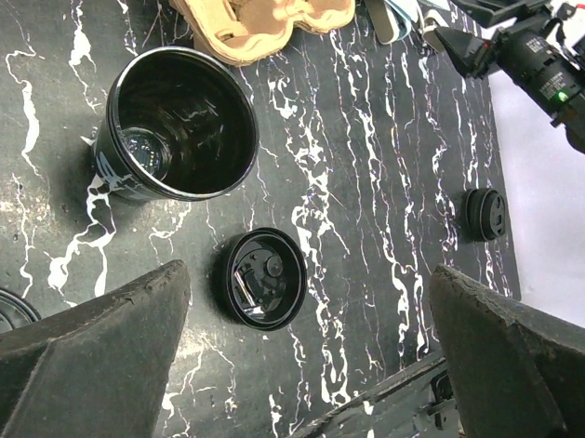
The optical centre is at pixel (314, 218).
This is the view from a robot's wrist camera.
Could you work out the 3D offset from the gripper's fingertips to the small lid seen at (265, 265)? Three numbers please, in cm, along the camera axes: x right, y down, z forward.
(-4.3, 2.5, 22.3)
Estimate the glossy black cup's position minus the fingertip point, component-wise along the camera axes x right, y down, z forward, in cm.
(-10.0, -7.8, 15.1)
